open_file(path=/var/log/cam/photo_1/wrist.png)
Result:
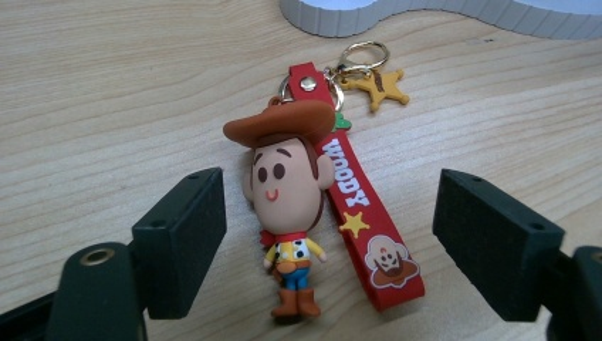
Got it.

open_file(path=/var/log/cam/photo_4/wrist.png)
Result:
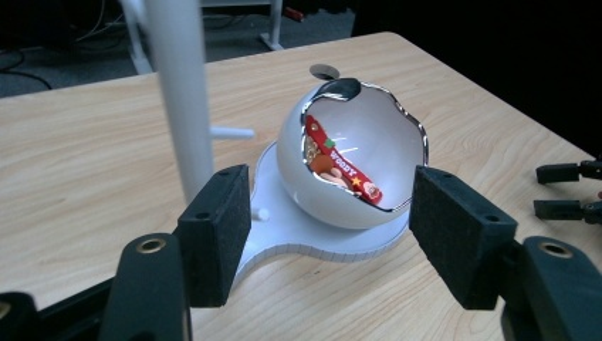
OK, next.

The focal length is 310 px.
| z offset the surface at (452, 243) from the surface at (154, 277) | 2.5 centimeters |
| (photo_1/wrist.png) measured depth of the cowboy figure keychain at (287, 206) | 14.2 centimeters |
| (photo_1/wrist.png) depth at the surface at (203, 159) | 18.7 centimeters |
